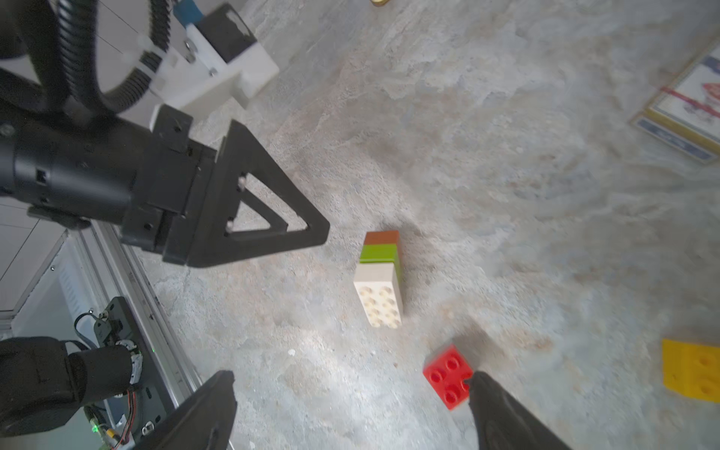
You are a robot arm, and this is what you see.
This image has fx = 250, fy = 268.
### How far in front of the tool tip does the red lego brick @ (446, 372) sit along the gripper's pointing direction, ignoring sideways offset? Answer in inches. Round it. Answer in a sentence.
In the gripper's forward direction, the gap from the tips to the red lego brick @ (446, 372) measures 3in.

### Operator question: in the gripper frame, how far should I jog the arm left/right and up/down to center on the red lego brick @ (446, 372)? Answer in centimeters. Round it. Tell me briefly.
You'd move 8cm to the right and 9cm down.

